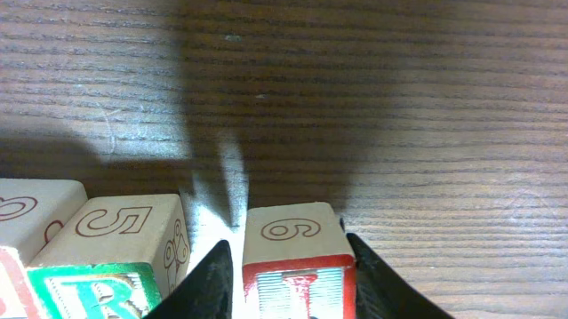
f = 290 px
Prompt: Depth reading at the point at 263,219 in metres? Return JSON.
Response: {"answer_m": 0.094}

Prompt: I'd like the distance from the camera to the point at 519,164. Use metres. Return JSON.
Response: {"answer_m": 0.103}

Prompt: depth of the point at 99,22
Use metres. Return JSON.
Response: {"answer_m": 0.072}

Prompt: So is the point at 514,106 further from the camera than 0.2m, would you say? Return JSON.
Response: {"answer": false}

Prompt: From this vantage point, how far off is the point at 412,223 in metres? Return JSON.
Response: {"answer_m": 0.111}

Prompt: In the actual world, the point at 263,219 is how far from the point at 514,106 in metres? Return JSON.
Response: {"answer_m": 0.089}

